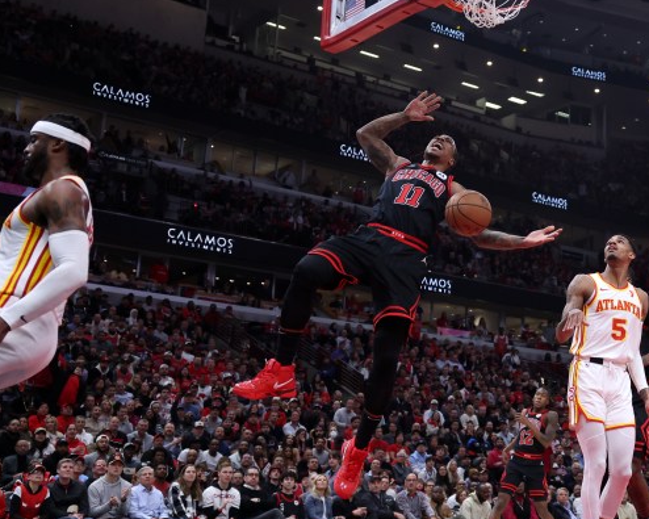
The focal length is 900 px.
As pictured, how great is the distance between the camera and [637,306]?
732cm

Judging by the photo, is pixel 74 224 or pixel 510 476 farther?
pixel 510 476

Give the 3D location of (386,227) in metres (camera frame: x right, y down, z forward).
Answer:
(0.43, -0.22, 6.29)

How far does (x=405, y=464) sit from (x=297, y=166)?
2168cm

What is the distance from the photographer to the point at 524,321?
37.5 m

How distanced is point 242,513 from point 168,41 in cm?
2516

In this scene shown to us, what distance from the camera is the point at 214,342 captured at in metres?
23.1

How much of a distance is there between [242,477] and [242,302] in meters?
15.5

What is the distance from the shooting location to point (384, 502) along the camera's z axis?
12.9 m

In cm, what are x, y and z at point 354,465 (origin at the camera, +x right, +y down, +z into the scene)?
(22, 150, 653)

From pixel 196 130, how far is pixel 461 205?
1075 inches

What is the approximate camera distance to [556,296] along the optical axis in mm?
33290

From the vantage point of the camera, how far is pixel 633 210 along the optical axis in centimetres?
3875

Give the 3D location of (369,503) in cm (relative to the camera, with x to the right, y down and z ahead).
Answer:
(64, 345, 1266)

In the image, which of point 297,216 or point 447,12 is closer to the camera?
point 297,216

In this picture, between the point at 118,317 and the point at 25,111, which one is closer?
the point at 118,317

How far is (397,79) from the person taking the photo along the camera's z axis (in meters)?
40.6

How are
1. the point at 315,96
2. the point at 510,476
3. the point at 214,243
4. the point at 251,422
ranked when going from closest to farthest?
1. the point at 510,476
2. the point at 251,422
3. the point at 214,243
4. the point at 315,96

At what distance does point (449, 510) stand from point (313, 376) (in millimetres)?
9607

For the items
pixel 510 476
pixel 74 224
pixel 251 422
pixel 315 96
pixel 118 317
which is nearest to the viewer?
pixel 74 224

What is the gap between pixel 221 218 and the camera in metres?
27.5

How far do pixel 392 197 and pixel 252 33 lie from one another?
32.4 m

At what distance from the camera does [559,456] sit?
1818 centimetres
